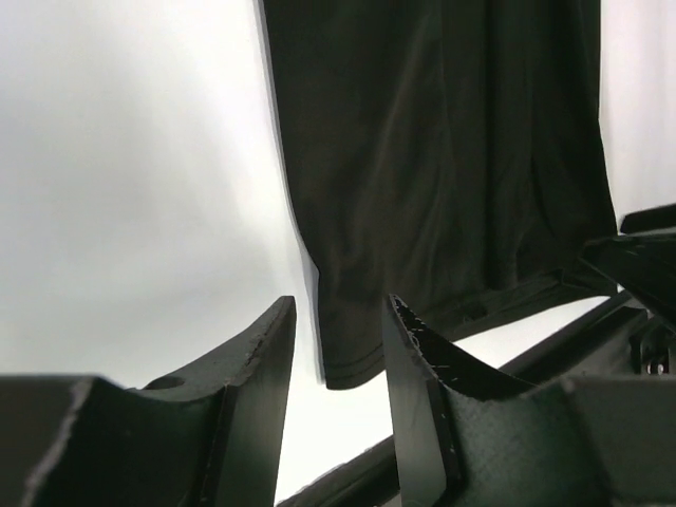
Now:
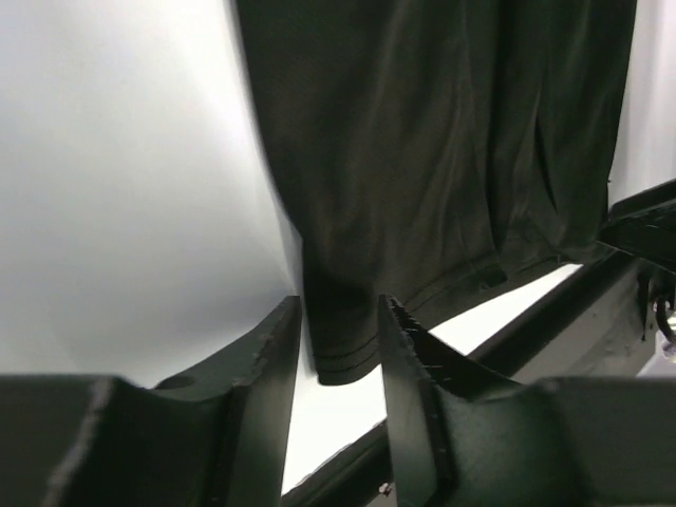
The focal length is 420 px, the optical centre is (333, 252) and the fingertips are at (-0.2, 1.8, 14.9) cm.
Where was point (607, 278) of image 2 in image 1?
[596, 338]
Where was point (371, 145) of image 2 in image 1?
[371, 206]
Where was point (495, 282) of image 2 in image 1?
[478, 316]
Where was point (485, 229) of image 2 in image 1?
[469, 272]
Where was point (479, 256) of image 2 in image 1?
[463, 293]
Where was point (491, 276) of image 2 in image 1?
[474, 311]
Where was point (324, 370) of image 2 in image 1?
[332, 377]
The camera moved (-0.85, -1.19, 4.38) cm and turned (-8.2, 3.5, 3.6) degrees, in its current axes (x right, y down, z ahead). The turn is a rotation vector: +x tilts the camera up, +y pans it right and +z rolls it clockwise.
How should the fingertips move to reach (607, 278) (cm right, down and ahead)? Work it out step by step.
Match in image 1: (596, 338)
Lens distortion: small
Corrected for the turn = (596, 338) rotated by (8.2, -3.5, -3.6) degrees = (561, 260)
Disparity in x = 561 − 607 = -46 px
Pixels from centre = 561 − 333 = 228 px
Depth = (focal length × move right − pixels from centre × move ahead) / disparity = (420 × (-0.85) − 228 × 4.38) / (-46) = (-357 − 998.64) / (-46) = -1355.64 / (-46) = 29.5 cm
Right of the camera ≈ 19.8 cm
Down from the camera ≈ 1.9 cm
Offset = (right, down, depth) − fingertips = (19.8, 1.9, 29.5) − (-0.2, 1.8, 14.9) = (20.0, 0.1, 14.6) cm
Between the fingers? no
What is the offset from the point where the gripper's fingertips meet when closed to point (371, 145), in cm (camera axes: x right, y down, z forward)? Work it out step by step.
Match in image 1: (371, 206)
Lens distortion: small
Corrected for the turn = (371, 206) rotated by (8.2, -3.5, -3.6) degrees = (341, 142)
Disparity in x = 341 − 371 = -30 px
Pixels from centre = 341 − 333 = 8 px
Depth = (focal length × move right − pixels from centre × move ahead) / disparity = (420 × (-0.85) − 8 × 4.38) / (-30) = (-357 − 35.04) / (-30) = -392.04 / (-30) = 13.1 cm
Right of the camera = (x − centre x) × depth / focal length = (371 − 333) × 13.1 / 420 = 1.2 cm
Down from the camera = (y − centre y) × depth / focal length = (145 − 252) × 13.1 / 420 = -3.3 cm
Offset = (right, down, depth) − fingertips = (1.2, -3.3, 13.1) − (-0.2, 1.8, 14.9) = (1.4, -5.1, -1.8) cm
Between the fingers? no
